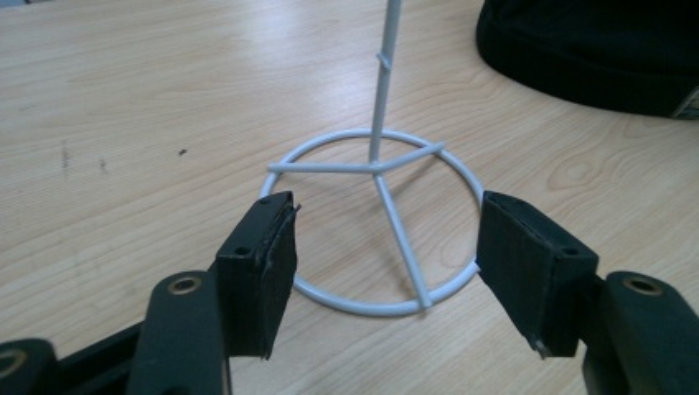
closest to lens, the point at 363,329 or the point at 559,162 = point at 363,329
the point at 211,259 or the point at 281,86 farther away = point at 281,86
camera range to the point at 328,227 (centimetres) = 20.6
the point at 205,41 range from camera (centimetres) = 34.1
